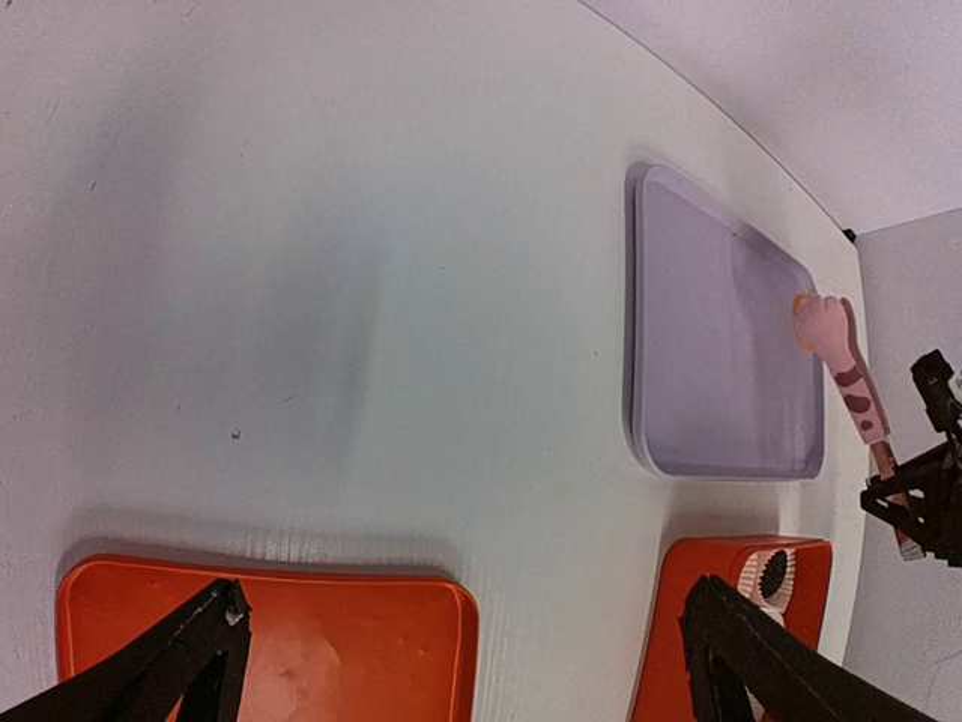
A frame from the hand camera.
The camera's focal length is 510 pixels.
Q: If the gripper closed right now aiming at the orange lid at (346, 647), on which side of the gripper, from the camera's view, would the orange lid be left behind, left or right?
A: left
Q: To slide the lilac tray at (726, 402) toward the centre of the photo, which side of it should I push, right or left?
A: right
